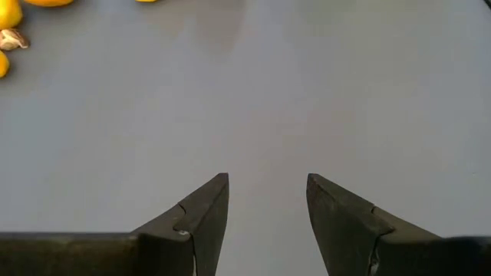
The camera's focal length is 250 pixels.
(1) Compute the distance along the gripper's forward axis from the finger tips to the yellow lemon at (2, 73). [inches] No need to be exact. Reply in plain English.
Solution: Along the gripper's pointing direction, the yellow lemon at (2, 73) lies ahead of the fingertips by 9 inches.
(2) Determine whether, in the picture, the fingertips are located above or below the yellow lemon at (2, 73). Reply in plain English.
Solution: In the picture, the fingertips are below the yellow lemon at (2, 73).
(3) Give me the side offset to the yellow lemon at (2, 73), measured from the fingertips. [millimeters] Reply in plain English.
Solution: For the fingers to line up with the yellow lemon at (2, 73), the hand should shift 335 millimeters to the left.
